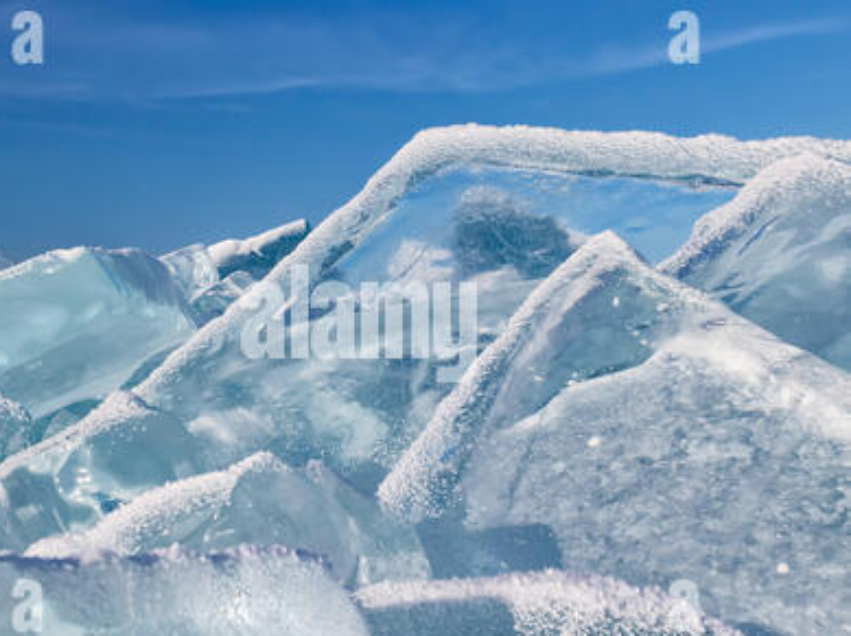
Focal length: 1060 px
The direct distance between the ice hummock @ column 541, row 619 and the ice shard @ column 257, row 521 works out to 0.51 metres.
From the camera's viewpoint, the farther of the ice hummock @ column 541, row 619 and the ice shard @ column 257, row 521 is the ice shard.
